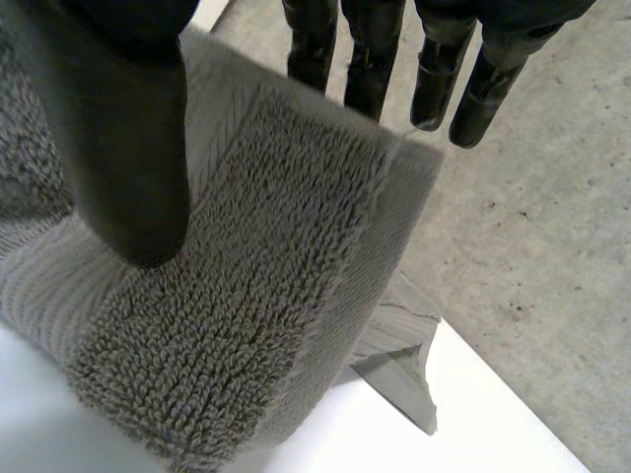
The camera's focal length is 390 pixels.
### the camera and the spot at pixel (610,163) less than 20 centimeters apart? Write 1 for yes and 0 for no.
0

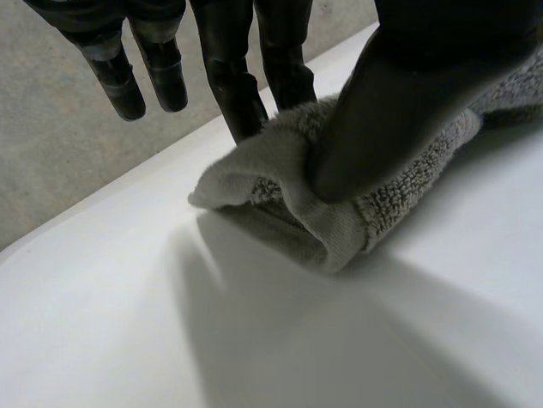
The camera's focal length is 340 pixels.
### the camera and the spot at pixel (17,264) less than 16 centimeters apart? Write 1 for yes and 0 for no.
0

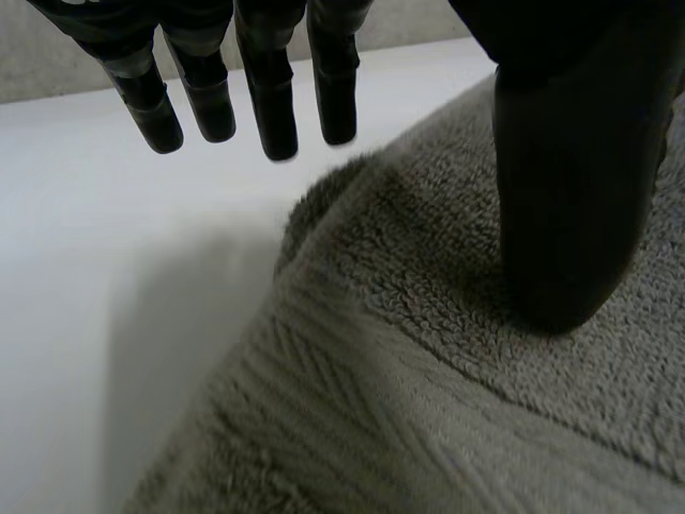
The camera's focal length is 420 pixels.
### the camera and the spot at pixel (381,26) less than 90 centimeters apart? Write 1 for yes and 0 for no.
1

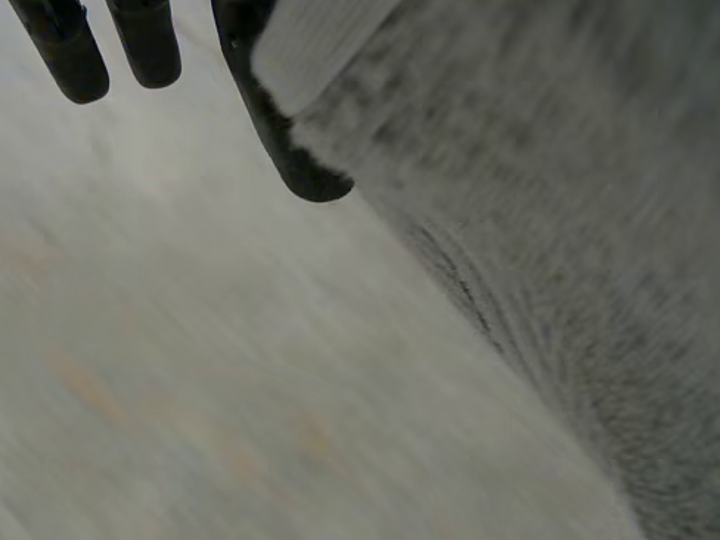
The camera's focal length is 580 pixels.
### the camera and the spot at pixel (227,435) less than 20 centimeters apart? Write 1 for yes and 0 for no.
0

